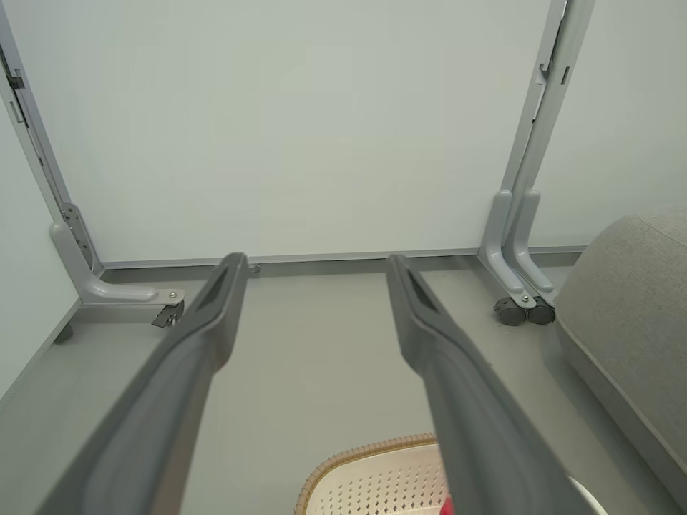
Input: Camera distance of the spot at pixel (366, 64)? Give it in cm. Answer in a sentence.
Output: The z-distance from the camera to the spot at pixel (366, 64) is 63.7cm.
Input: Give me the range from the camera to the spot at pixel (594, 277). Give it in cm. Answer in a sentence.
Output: The spot at pixel (594, 277) appears at a camera distance of 58.6cm.
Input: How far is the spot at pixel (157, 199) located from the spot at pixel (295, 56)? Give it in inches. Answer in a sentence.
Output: The real-world distance between the spot at pixel (157, 199) and the spot at pixel (295, 56) is approximately 16.0in.
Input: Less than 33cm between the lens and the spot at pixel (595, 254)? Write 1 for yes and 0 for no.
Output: 0
